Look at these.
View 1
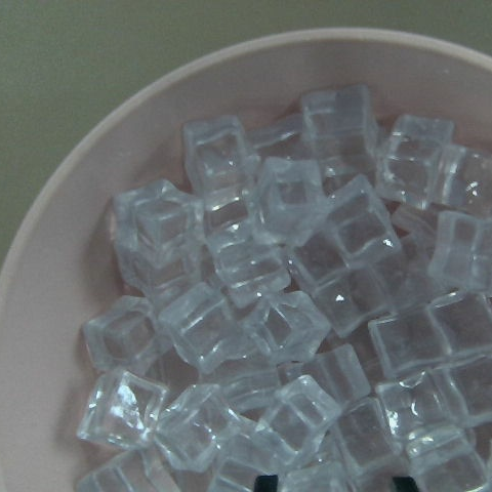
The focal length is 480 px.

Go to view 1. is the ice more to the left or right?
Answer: left
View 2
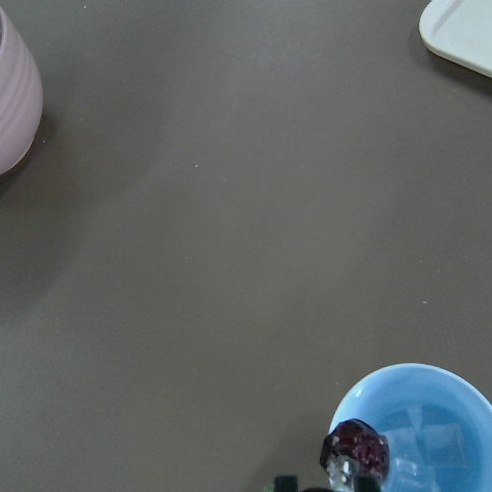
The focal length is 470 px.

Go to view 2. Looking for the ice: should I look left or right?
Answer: right
